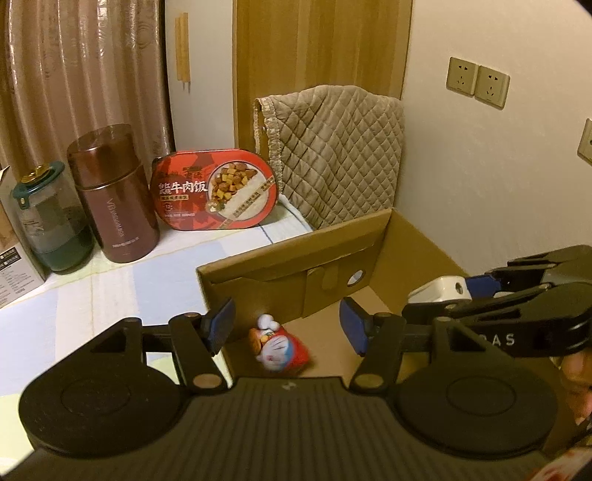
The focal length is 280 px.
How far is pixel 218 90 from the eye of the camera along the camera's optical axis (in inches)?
20.37

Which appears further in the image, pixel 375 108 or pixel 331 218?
pixel 331 218

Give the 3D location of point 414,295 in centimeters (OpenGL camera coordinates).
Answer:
(9.8, -4.7, -19.8)

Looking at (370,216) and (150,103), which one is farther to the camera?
(150,103)

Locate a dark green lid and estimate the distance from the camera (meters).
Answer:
(58, 171), 0.296 meters

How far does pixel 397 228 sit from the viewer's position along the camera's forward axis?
0.28 metres

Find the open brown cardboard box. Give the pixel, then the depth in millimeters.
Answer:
[296,255], 249 millimeters

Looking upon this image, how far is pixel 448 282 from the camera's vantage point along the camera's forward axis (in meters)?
0.18

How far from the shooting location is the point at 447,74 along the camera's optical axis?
1.760ft

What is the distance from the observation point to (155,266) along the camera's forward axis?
380 mm

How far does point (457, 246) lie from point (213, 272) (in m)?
0.73

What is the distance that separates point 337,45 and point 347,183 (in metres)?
0.33

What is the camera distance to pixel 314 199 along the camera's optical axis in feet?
1.94

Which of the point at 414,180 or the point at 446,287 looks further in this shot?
the point at 414,180

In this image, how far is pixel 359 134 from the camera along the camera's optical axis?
1.940ft

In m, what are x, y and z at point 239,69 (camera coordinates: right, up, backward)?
(-0.088, 0.298, -0.426)

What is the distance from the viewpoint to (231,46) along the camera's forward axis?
16.05 inches

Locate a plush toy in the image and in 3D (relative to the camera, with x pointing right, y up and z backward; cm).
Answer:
[279,349], at (-0.8, -10.8, -24.8)

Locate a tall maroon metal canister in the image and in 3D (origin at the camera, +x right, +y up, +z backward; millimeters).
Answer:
(114, 195), at (-239, 54, -324)

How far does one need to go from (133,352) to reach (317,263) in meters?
0.22

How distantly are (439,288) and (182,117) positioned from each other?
0.99 metres

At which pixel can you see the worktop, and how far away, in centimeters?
(110, 292), 33.4 centimeters
